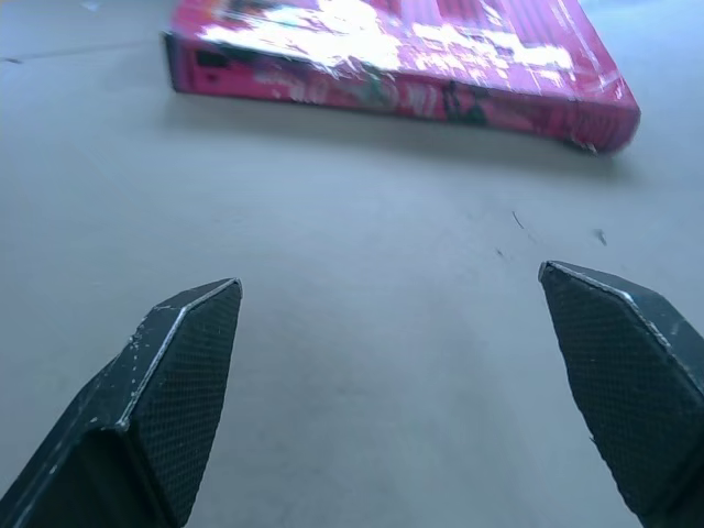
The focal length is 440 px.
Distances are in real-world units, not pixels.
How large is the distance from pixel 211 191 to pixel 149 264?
0.04 m

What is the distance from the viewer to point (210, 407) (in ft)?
0.26

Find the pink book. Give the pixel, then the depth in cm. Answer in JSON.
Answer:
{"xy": [396, 54], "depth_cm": 19.8}

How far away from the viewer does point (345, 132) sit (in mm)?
192

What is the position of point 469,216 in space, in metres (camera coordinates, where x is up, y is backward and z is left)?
(0.020, -0.173, -0.047)

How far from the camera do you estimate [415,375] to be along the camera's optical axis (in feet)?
0.41

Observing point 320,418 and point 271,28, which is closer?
point 320,418

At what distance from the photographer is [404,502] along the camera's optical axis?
0.10 meters

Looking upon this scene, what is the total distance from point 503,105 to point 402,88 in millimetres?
49

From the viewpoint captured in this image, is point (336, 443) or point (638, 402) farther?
point (336, 443)

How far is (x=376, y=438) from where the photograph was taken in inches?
4.45

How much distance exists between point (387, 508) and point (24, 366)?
0.10 metres

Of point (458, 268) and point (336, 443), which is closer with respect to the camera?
point (336, 443)

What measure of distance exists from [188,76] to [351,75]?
0.234ft

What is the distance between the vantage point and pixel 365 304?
0.455 feet

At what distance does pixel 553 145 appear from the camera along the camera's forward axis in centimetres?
21.5

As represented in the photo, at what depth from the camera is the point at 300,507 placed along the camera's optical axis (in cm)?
9.8

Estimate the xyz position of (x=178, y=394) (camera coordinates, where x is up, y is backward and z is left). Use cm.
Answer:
(-2.0, -6.7, 2.7)
